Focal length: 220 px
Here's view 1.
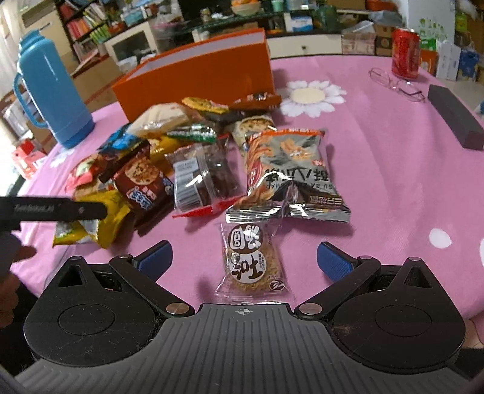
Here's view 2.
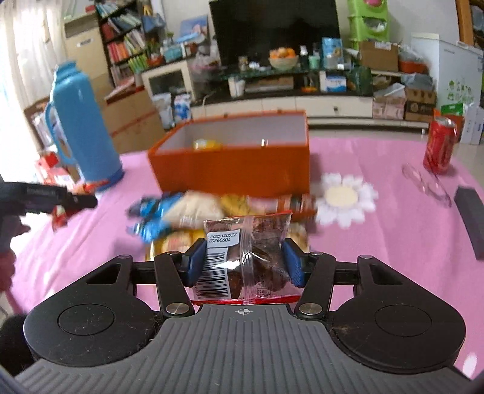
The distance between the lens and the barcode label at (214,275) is 114 millimeters.
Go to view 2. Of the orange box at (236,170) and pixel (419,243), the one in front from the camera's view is pixel (419,243).
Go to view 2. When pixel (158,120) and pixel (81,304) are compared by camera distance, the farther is pixel (158,120).
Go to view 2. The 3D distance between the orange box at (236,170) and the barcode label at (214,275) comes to 258 millimeters.
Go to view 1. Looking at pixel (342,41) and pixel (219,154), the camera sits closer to pixel (219,154).
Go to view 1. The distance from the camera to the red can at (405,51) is 306 millimeters.
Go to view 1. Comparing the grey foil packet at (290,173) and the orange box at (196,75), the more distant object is the orange box.
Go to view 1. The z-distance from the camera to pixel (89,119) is 487 millimeters.
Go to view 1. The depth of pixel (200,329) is 48 millimeters.
